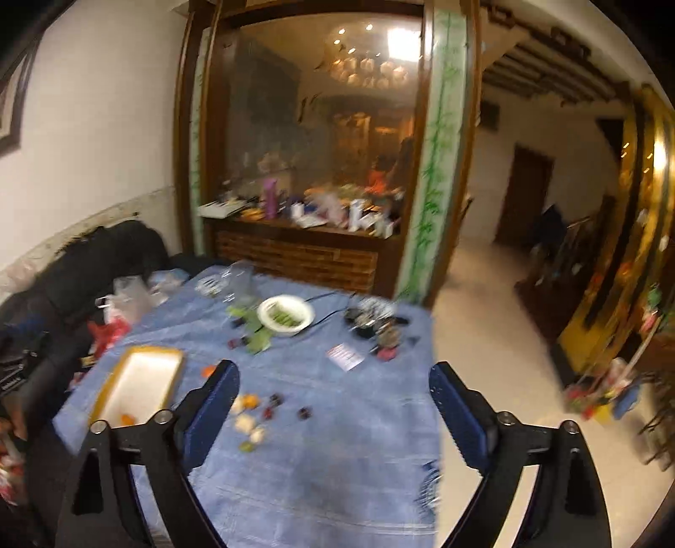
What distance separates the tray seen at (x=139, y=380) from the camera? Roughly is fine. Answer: 50 centimetres.
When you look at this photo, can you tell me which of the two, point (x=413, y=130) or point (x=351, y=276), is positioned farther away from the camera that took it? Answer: Point (x=351, y=276).
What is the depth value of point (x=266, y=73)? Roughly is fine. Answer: 109 centimetres.
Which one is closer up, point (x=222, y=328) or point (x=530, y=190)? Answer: Point (x=222, y=328).
